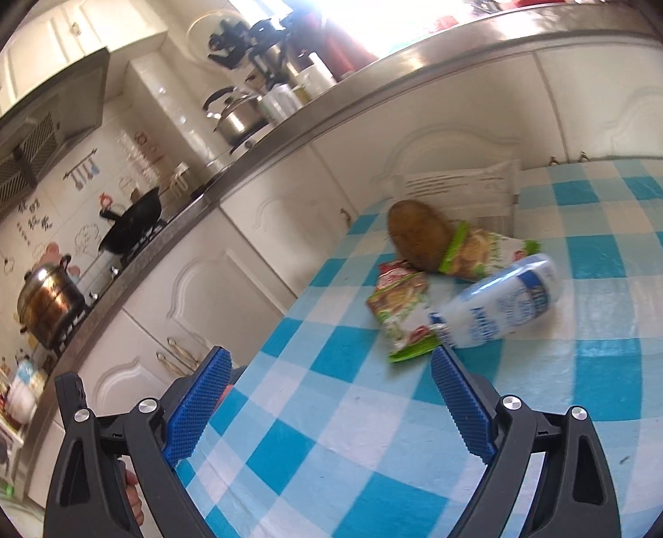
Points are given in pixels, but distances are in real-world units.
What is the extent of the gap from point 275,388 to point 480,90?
1.437 feet

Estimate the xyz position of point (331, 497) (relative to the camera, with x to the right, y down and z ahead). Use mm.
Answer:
(0, 153, 132)

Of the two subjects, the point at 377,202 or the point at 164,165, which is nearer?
the point at 377,202

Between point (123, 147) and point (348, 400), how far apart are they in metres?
1.421

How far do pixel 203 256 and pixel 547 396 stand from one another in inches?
31.02

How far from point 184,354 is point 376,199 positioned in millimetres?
620

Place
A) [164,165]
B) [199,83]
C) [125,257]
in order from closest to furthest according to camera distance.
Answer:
[125,257] → [199,83] → [164,165]

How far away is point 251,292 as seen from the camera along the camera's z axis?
81.2 centimetres

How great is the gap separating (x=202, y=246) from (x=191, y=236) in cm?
4.4

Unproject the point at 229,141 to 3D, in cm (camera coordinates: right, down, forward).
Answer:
(-35.6, -44.9, 81.6)

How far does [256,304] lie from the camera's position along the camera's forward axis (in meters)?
0.822

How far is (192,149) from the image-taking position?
93.5 centimetres

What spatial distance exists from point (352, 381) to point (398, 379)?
0.041 metres

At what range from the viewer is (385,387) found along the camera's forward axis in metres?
0.187

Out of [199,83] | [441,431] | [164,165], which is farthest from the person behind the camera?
[164,165]

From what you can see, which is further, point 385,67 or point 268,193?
point 268,193

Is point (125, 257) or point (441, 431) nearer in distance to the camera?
point (441, 431)

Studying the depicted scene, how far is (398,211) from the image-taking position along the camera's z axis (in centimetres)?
26.9

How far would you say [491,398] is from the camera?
0.070 m

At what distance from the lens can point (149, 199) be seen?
73.3cm

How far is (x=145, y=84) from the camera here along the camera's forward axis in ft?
2.434

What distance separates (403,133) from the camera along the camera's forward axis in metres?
0.362

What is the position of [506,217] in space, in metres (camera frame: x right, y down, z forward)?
(0.158, -0.048, 0.204)
